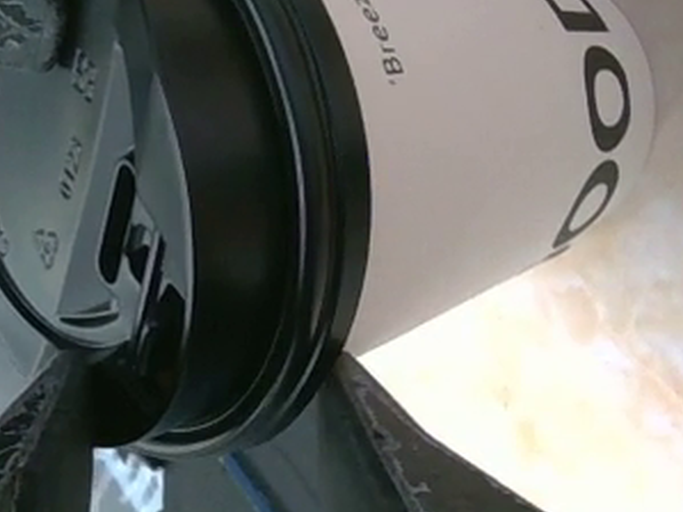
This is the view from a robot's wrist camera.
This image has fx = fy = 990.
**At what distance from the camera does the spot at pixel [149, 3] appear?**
Close to 117 mm.

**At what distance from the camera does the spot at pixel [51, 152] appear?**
Close to 139 mm.

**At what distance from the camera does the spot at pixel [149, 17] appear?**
Close to 116 mm.

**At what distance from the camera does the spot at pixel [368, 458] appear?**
Close to 103 mm.

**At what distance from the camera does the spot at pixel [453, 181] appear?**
Close to 145 mm.

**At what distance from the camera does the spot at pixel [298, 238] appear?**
Close to 122 mm.

